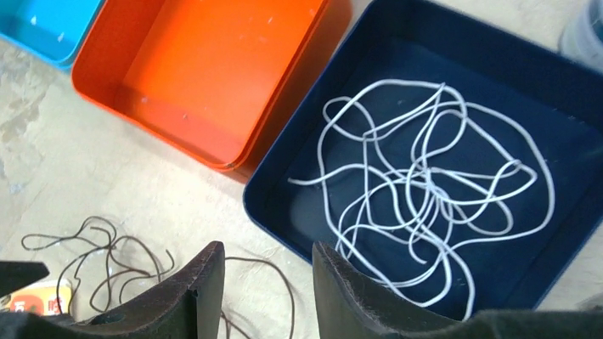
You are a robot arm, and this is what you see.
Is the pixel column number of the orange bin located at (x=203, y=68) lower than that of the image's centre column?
yes
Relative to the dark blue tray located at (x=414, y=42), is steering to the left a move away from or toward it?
away from
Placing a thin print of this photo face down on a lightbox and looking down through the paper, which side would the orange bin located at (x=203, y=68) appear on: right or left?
right
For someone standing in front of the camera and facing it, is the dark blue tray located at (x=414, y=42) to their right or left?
left
